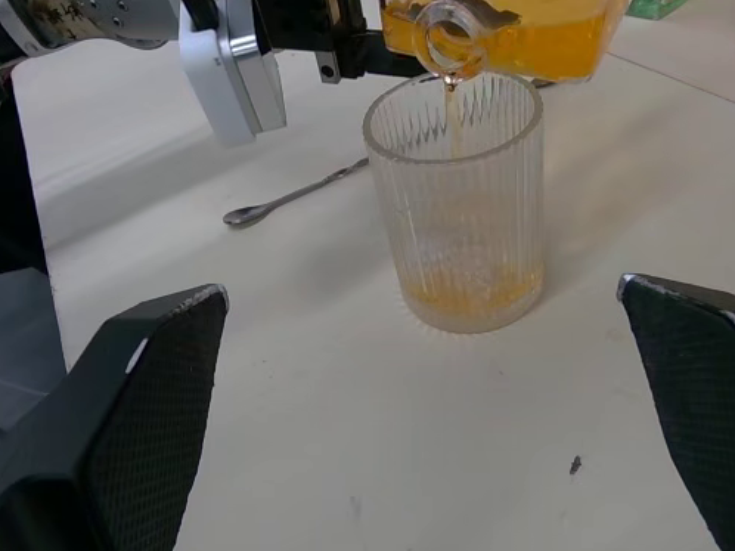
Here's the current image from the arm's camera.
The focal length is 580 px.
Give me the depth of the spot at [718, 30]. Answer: 15.3 inches
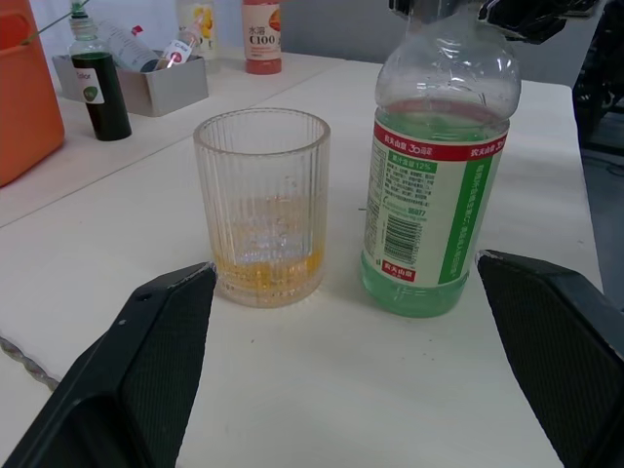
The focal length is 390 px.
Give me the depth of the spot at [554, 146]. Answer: 16.6 inches
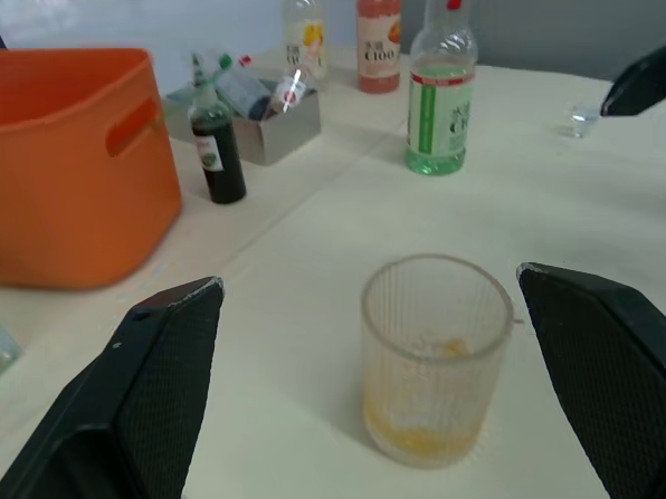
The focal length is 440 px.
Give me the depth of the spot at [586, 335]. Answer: 3.0 inches
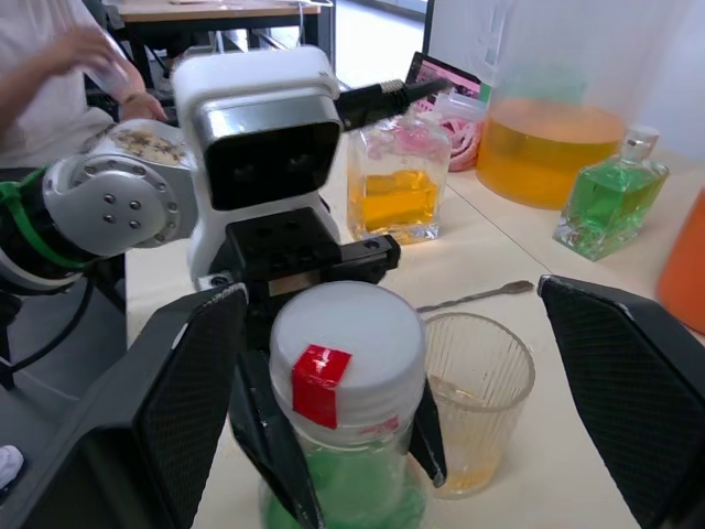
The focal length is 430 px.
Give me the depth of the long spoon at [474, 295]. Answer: 15.8 inches
